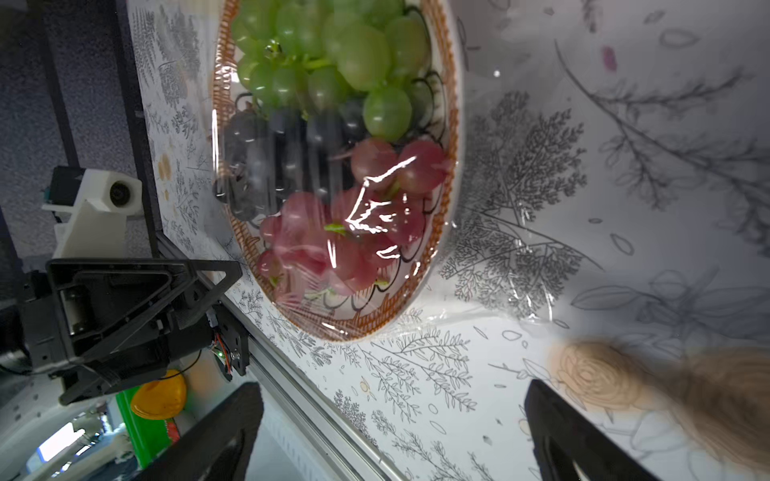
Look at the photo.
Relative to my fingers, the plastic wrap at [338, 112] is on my left.
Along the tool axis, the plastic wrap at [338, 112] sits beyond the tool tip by 0.065 m.
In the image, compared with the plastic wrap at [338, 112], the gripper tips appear lower.
